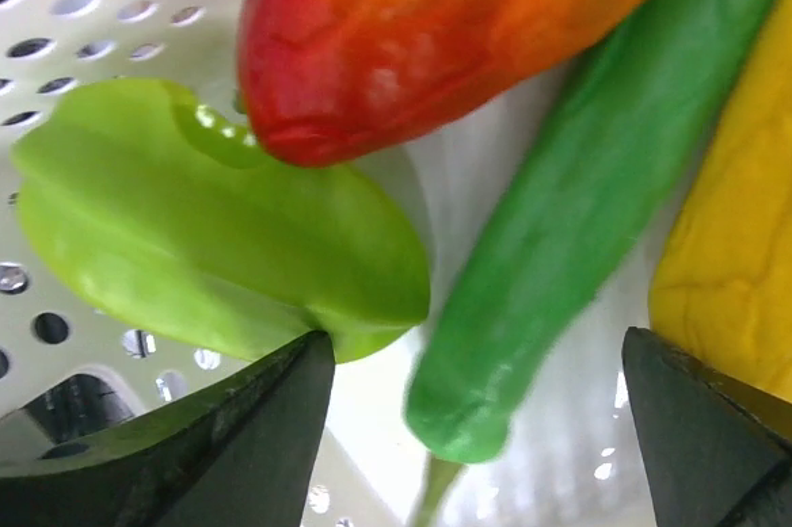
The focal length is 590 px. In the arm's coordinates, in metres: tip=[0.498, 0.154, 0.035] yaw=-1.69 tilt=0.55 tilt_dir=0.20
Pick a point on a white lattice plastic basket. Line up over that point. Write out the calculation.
White lattice plastic basket: pixel (37, 16)
Spot straight below the gripper: (477, 342)
Gap right in the image ≈ -0.075 m
Gap up in the image ≈ 0.077 m
Image right, in the arm's axes = (cos(yaw), sin(yaw)) = (cos(-1.69), sin(-1.69)) = (-0.119, -0.993)
Image up, in the arm's axes = (-sin(yaw), cos(yaw)) = (0.993, -0.119)
Move = gap right · image right + gap up · image up = -0.075 · (-0.119, -0.993) + 0.077 · (0.993, -0.119) = (0.085, 0.065) m
Target = tip + move = (0.498, 0.154) + (0.085, 0.065) = (0.583, 0.219) m
Length of the move = √(0.085² + 0.065²) = 0.107 m
Lined up before the move (within 0.02 m)? 0.107 ≥ 0.02, so no
